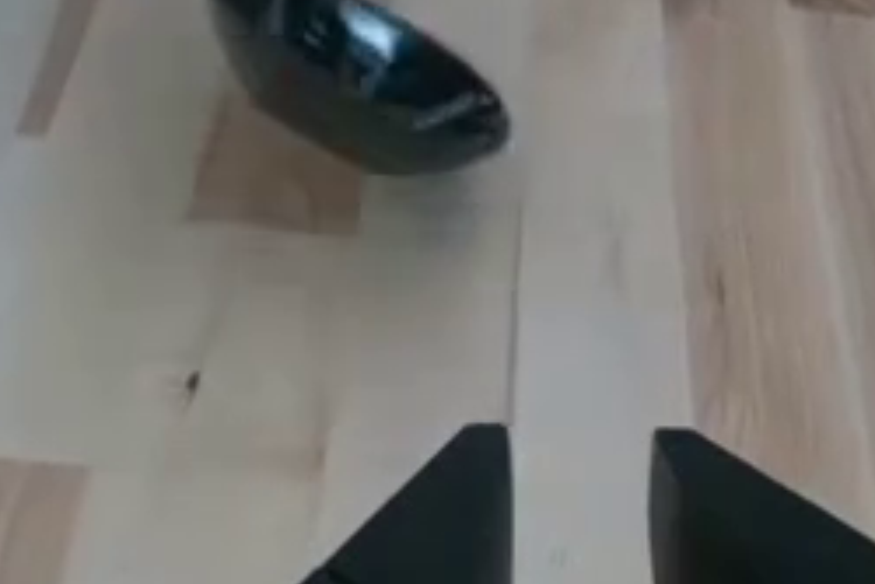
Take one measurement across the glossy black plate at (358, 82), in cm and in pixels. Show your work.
Physical size: about 3.9 cm
Opposite edges: (316, 142), (394, 14)
Apparent size = sqrt((394 - 316)^2 + (142 - 14)^2) = 150 px
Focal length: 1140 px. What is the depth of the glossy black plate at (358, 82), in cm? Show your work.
Depth = focal length * physical size / apparent size = 1140 * 3.9 / 150 = 29.6 cm
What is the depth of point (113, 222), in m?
0.301
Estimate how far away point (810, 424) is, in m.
0.279
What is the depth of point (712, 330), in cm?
29.5
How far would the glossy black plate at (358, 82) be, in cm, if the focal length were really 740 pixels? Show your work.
Depth = focal length * physical size / apparent size = 740 * 3.9 / 150 = 19.2 cm
